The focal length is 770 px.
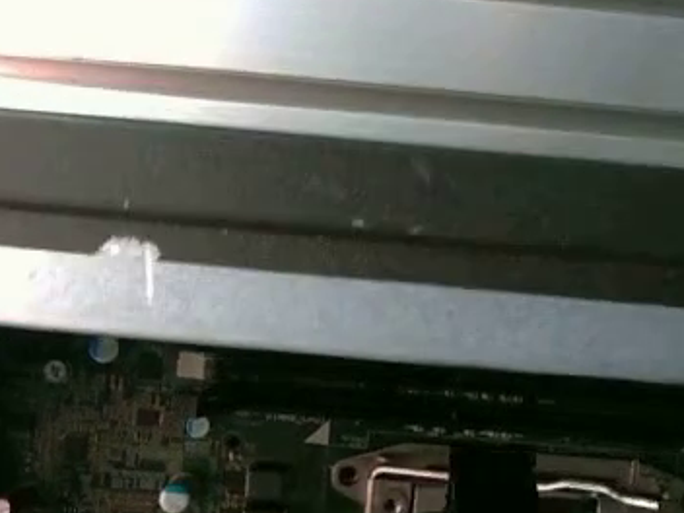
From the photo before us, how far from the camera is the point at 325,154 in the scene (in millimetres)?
66

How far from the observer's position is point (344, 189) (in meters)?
0.07

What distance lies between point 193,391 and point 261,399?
0.02 meters

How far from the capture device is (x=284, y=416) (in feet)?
0.72

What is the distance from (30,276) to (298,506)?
6.44 inches

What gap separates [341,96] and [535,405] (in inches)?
4.28

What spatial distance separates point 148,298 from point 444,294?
0.03 meters

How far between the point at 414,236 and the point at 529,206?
0.033ft

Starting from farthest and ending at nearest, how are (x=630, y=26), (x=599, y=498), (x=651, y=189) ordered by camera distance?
(x=630, y=26)
(x=599, y=498)
(x=651, y=189)

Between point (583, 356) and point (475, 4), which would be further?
point (475, 4)

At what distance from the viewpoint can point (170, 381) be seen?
22.2cm

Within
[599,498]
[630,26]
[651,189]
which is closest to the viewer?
[651,189]

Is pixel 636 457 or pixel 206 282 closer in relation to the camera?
pixel 206 282

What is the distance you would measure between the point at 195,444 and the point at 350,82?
0.374 ft

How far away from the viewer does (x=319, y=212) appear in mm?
66

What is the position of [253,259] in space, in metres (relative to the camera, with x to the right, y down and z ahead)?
(-0.007, 0.000, 0.068)

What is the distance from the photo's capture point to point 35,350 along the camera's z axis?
0.739 feet

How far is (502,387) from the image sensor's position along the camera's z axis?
210 millimetres

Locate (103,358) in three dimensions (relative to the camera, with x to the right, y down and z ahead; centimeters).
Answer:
(-6.3, 2.7, 22.0)

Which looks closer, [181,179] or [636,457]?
[181,179]

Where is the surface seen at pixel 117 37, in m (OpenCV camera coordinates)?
(-0.069, -0.068, 0.243)

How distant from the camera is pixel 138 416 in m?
0.22

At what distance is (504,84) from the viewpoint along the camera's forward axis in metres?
0.23
